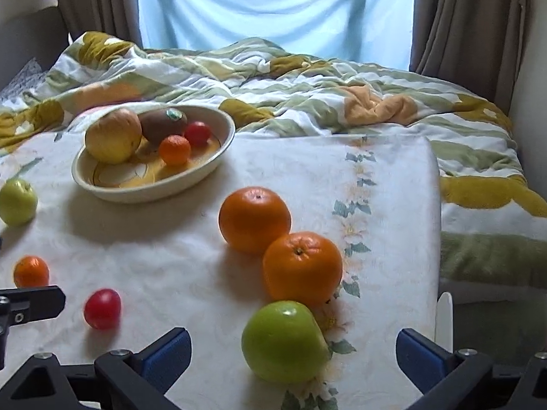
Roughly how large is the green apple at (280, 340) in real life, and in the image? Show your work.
True size ≈ 5.1 cm
Opposite edges: (263, 306), (302, 383)
Size in pixels = √((302 − 263)² + (383 − 306)²) = 86 px
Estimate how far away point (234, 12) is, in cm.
133.0
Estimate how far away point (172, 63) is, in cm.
95.0
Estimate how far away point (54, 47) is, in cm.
123.7
